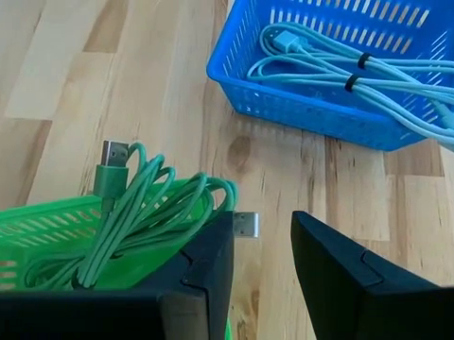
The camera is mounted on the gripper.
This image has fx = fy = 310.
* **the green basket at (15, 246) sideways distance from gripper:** left by 16 cm
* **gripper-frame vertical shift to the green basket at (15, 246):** down by 6 cm
